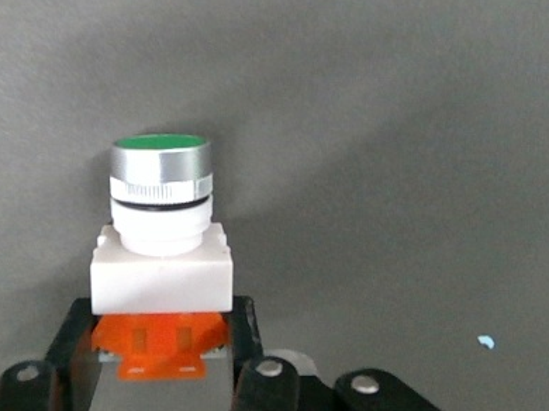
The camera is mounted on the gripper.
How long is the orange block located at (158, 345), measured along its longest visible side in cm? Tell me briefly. Best guess, 3.4 centimeters.
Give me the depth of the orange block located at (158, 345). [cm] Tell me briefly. The depth is 14.7 centimeters.
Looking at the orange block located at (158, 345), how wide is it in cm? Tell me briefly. Just about 1.7 centimeters.
